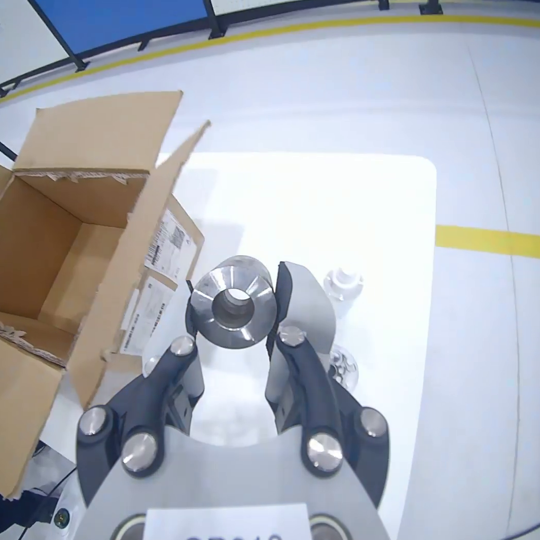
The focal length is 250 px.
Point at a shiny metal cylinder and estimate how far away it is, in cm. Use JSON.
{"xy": [234, 304], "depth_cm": 11.9}
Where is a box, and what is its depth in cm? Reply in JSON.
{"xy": [37, 255], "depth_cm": 47.0}
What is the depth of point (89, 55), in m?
2.228
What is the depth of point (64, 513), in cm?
57.5
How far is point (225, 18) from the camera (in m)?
1.808
